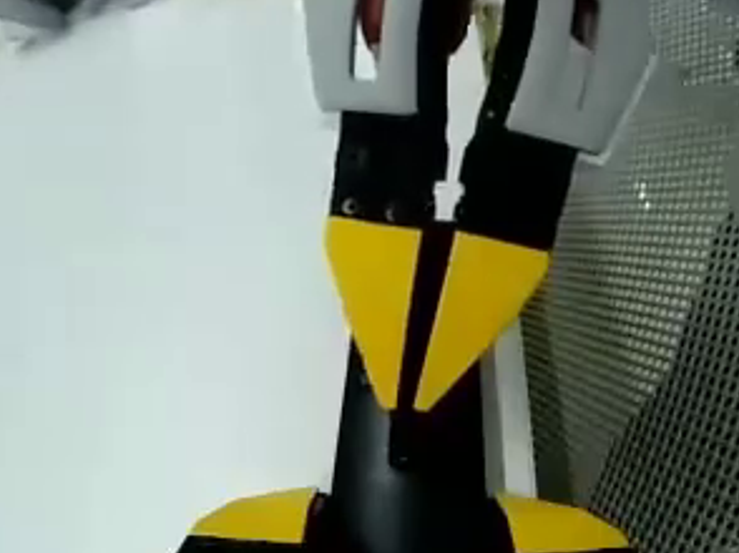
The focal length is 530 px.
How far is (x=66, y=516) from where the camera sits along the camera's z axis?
0.13m

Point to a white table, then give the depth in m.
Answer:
(11, 312), 0.189 m

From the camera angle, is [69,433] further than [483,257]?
Yes

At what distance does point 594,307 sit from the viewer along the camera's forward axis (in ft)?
0.64

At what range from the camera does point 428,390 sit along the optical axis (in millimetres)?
132

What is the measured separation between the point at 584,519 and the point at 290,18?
1.447ft

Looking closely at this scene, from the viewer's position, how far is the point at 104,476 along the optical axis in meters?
0.14

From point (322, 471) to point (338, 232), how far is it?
68 millimetres

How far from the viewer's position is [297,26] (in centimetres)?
40.4

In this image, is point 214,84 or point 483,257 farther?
point 214,84

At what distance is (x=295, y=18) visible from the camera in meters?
0.42

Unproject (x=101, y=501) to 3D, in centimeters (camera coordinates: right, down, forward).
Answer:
(-8.0, 6.8, 13.4)

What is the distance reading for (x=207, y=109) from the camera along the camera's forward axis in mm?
302

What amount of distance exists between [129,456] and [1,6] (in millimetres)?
511

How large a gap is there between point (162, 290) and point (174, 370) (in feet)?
0.13

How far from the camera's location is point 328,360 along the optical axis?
170 millimetres

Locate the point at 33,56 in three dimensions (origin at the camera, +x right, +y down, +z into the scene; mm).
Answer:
(-355, -216, 437)

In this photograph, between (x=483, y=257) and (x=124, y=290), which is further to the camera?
(x=124, y=290)
